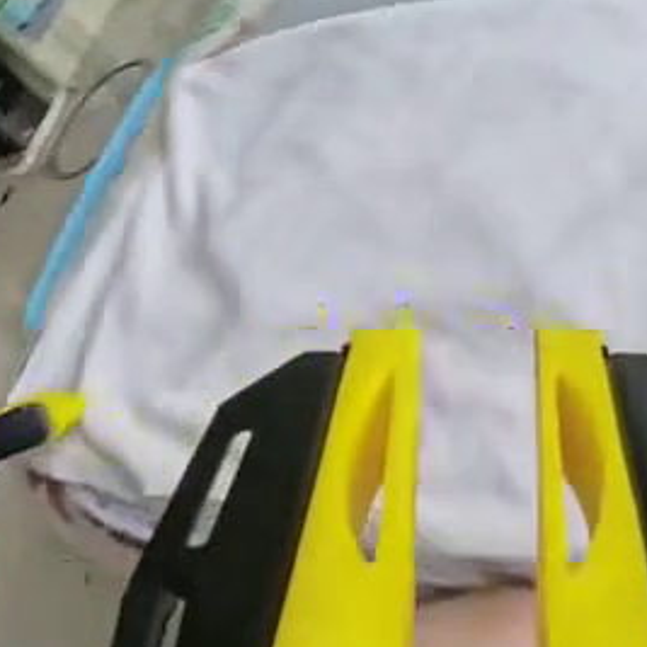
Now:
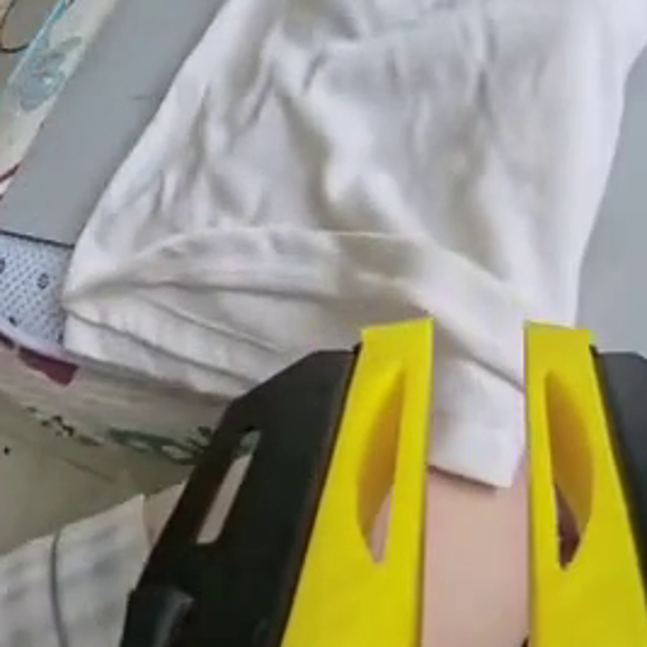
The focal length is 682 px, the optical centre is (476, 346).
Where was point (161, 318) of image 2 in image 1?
hidden
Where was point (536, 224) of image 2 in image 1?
hidden
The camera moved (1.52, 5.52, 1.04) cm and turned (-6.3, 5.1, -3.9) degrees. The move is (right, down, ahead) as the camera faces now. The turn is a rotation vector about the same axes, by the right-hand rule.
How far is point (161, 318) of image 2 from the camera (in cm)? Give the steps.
In image 1: hidden, so can't triangulate
Estimated depth ≈ 32.8 cm
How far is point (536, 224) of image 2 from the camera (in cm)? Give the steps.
In image 1: hidden, so can't triangulate
Estimated depth ≈ 24.6 cm
